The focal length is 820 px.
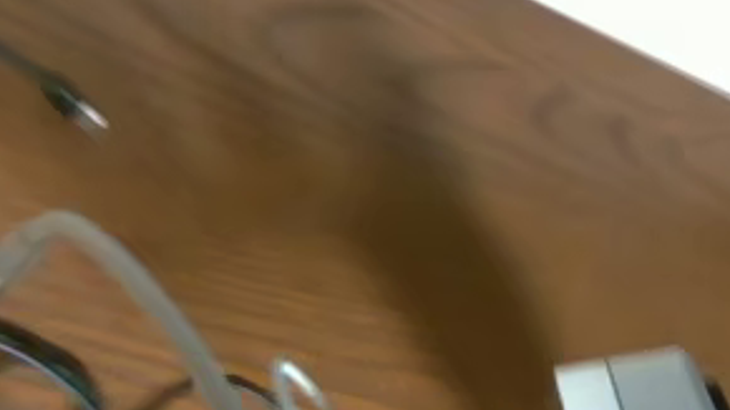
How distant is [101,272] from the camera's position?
0.414m

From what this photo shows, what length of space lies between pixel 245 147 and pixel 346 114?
80 mm

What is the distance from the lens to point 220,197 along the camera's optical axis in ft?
1.526

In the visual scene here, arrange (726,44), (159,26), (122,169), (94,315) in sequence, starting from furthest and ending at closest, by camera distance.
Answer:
(726,44) > (159,26) > (122,169) > (94,315)

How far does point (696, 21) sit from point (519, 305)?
11.09 inches

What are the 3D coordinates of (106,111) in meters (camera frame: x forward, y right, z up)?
(0.434, -0.139, 0.050)

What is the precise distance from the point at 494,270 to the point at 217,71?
241mm

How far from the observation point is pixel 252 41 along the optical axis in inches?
19.74

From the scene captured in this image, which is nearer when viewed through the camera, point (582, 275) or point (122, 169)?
point (122, 169)

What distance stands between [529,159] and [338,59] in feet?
0.585

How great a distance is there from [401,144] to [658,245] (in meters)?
0.280

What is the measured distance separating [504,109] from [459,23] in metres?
0.071

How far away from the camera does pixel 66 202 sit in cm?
41.1

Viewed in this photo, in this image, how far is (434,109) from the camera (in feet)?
1.912

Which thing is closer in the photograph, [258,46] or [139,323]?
[139,323]

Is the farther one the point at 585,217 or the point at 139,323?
the point at 585,217

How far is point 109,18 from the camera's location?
0.446 m

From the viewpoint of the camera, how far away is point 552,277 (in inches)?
24.52

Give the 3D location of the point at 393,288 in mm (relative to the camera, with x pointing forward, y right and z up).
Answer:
(530, 17, -54)

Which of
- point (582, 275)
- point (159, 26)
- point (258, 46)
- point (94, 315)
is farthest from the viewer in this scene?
point (582, 275)

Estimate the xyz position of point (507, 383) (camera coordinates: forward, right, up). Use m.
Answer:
(0.575, 0.098, -0.125)

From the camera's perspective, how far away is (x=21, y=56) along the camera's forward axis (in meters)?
0.412

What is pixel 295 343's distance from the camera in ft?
1.563
